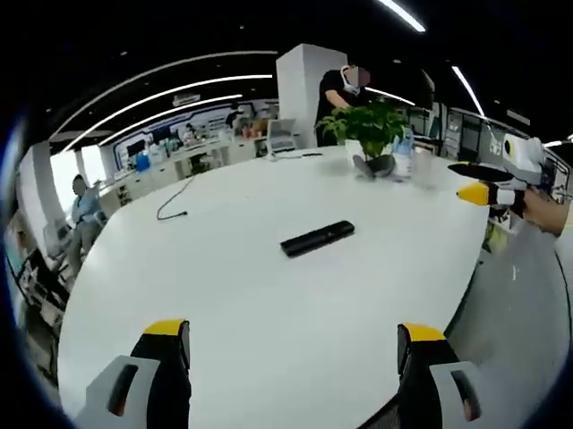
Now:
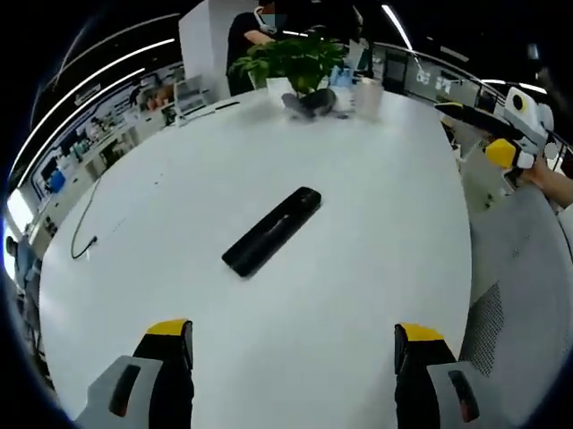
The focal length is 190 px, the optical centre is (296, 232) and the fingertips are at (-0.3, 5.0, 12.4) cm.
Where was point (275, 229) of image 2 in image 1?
[320, 238]
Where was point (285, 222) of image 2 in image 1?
[327, 236]
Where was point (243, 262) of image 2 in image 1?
[293, 249]
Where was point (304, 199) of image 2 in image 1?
[345, 228]
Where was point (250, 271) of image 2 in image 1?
[296, 254]
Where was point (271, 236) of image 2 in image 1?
[316, 240]
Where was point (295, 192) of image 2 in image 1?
[339, 222]
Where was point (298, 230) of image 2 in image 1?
[334, 243]
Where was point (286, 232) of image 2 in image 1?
[327, 241]
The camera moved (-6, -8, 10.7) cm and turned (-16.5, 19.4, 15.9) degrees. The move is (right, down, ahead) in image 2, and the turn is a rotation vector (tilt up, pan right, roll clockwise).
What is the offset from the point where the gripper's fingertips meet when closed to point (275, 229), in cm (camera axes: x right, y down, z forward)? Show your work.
Same point in image 1: (320, 238)
Lens distortion: small
Without the rotation = (320, 238) rotated by (16.5, -19.4, -15.9) degrees = (248, 184)
Parallax in y = 184 - 229 = -45 px
Pixels from centre = 184 - 232 = -48 px
Depth = (focal length * move down - pixels from centre * move ahead) / parallax = (190 * (-8) - (-48) * 10.7) / (-45) = (-1520 - (-513.6)) / (-45) = -1006.4 / (-45) = 22.4 cm
Right of the camera = (x - centre x) * depth / focal length = (275 - 296) * 22.4 / 190 = -2.5 cm
Down from the camera = (y - centre y) * depth / focal length = (229 - 232) * 22.4 / 190 = -0.4 cm
Offset = (right, down, depth) - fingertips = (-2.5, -0.4, 22.4) - (-0.3, 5.0, 12.4) = (-2.2, -5.4, 10.0) cm
Between the fingers? no
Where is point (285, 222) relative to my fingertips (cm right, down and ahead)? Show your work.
Same point in image 1: (327, 236)
Lens distortion: small
Without the rotation = (327, 236) rotated by (16.5, -19.4, -15.9) degrees = (254, 180)
Parallax in y = 180 - 222 = -42 px
Pixels from centre = 180 - 232 = -52 px
Depth = (focal length * move down - pixels from centre * move ahead) / parallax = (190 * (-8) - (-52) * 10.7) / (-42) = (-1520 - (-556.4)) / (-42) = -963.6 / (-42) = 22.9 cm
Right of the camera = (x - centre x) * depth / focal length = (285 - 296) * 22.9 / 190 = -1.3 cm
Down from the camera = (y - centre y) * depth / focal length = (222 - 232) * 22.9 / 190 = -1.2 cm
Offset = (right, down, depth) - fingertips = (-1.3, -1.2, 22.9) - (-0.3, 5.0, 12.4) = (-1.0, -6.2, 10.5) cm
Between the fingers? no
